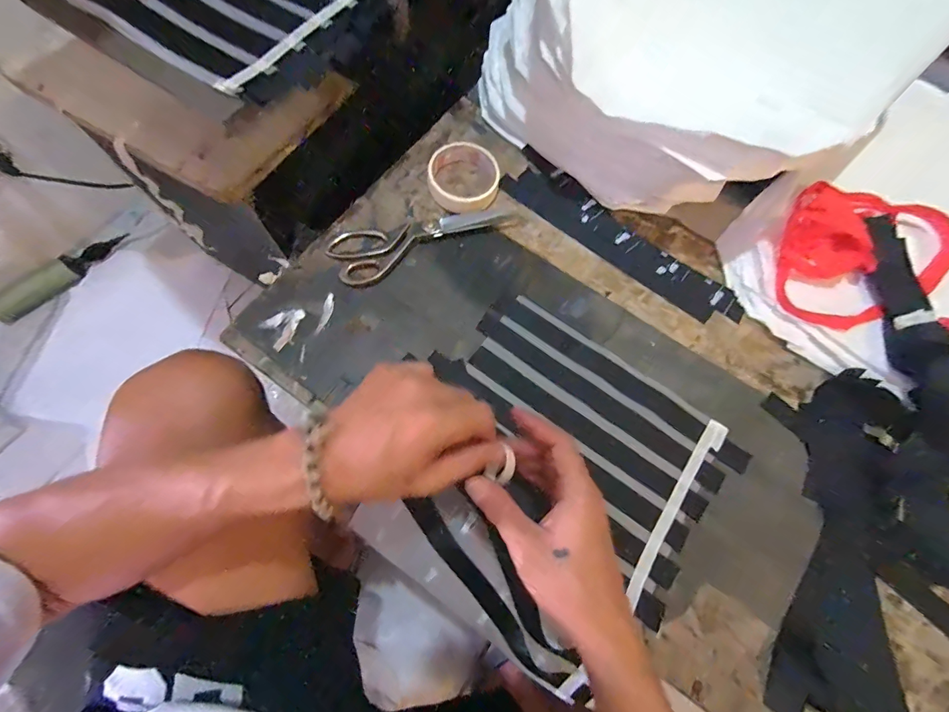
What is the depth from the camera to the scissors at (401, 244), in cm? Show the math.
Opposite edges: (325, 254), (511, 223)
True span across the line of sight ≈ 22.7 cm
Apparent span = √((511 - 325)² + (254 - 223)²) = 189 px
Focal length ≈ 410 px
Depth = focal length · true span / apparent span = 410 · 22.7 / 189 = 49.2 cm
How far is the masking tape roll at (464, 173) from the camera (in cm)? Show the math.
Opposite edges: (426, 177), (501, 177)
True span across the line of sight ≈ 9.3 cm
Apparent span = 501 - 426 = 75 px
Depth = focal length · true span / apparent span = 410 · 9.3 / 75 = 50.8 cm
